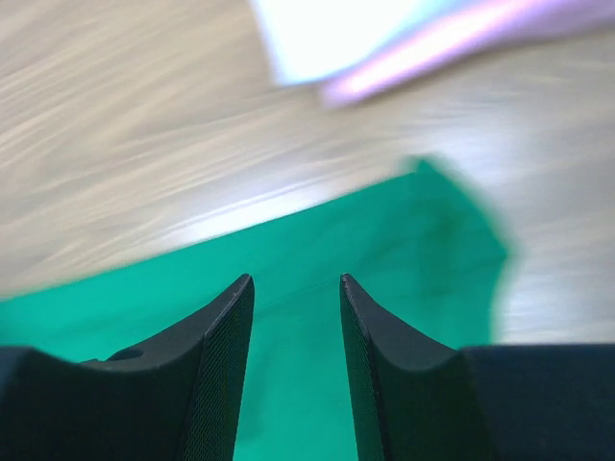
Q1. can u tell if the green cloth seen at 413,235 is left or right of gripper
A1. Right, judging by the image.

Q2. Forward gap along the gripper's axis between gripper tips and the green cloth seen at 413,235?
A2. The green cloth seen at 413,235 is 7.9 centimetres ahead.

